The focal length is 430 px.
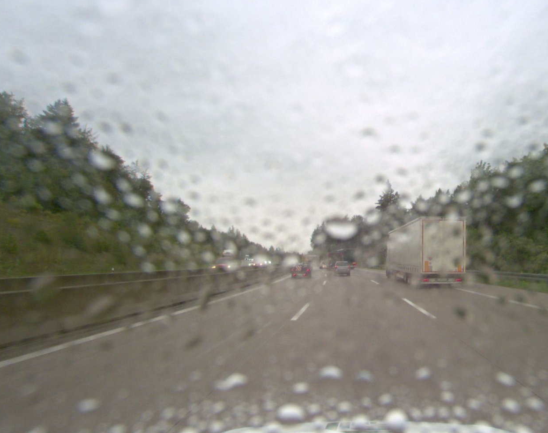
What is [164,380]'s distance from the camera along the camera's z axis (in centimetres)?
587

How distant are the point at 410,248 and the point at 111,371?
18101 mm

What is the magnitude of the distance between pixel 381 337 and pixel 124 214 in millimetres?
80036

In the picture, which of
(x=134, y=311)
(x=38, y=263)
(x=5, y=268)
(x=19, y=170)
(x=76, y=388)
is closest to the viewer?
(x=76, y=388)

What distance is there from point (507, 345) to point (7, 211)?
201ft

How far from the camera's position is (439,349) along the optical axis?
6.80m

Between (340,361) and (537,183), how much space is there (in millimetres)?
52441

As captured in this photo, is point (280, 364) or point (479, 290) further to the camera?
point (479, 290)

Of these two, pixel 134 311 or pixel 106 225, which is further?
pixel 106 225

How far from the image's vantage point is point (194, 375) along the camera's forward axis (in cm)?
602

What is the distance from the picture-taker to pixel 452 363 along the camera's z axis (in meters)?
5.68

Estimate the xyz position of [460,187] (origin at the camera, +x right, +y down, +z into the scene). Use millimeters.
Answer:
(9938, -1550, 21447)

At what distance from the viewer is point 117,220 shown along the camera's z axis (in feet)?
269

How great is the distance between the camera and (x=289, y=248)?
39168 mm

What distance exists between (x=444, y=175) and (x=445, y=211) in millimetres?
1894

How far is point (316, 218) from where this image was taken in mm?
39123

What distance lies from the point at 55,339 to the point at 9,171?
9058 cm

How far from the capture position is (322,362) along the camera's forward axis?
637 cm

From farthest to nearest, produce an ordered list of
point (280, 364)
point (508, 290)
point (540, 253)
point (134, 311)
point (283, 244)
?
point (283, 244) > point (540, 253) > point (508, 290) > point (134, 311) > point (280, 364)

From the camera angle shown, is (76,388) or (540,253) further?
(540,253)

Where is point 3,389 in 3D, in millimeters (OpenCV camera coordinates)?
(-3355, 2214, 6040)

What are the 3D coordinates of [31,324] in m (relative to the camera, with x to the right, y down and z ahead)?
(-4.92, 2.29, 9.94)

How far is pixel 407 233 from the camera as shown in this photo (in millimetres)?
22093
